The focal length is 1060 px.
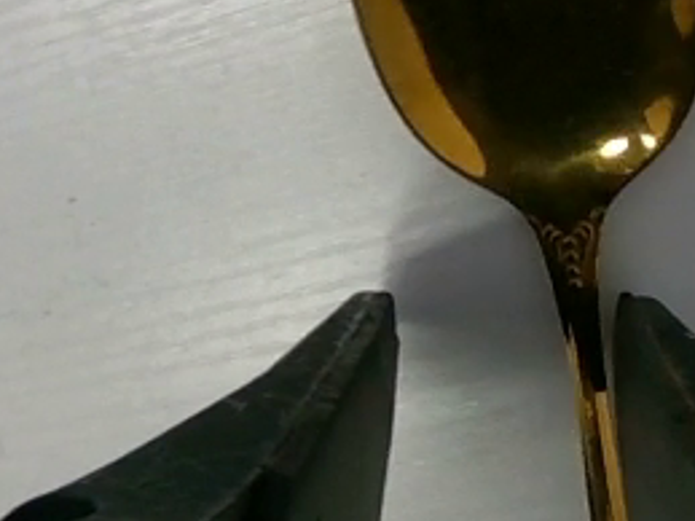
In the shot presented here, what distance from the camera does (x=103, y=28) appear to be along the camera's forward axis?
15.2 centimetres

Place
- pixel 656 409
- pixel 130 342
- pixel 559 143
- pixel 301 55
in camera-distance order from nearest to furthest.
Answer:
1. pixel 656 409
2. pixel 559 143
3. pixel 301 55
4. pixel 130 342

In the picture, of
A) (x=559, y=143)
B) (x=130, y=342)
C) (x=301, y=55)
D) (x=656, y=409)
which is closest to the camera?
(x=656, y=409)

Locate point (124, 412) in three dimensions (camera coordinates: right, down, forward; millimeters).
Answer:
(-34, 23, 176)

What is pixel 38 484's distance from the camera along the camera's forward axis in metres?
0.19

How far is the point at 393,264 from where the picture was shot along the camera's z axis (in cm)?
15.4

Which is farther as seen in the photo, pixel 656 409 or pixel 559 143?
pixel 559 143

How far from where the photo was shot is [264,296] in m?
0.16

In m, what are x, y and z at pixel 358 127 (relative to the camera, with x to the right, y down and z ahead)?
(0.002, -0.019, 0.148)

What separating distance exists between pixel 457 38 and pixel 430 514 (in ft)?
0.26

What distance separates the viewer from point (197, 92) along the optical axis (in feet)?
0.50

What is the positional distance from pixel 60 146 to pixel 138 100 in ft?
0.05

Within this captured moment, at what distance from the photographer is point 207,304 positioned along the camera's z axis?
6.49 inches

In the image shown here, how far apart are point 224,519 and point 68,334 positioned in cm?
10.6

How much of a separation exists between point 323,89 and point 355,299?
29mm

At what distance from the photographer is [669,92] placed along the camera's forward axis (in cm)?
12.1

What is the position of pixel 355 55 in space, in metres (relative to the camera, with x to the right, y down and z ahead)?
(0.001, -0.028, 0.144)

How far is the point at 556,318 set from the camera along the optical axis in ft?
0.49

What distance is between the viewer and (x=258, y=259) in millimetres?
160

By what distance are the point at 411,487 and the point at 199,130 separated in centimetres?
6.3

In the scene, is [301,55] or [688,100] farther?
[301,55]

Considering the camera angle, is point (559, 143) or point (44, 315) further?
point (44, 315)

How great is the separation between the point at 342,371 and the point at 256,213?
4.9cm
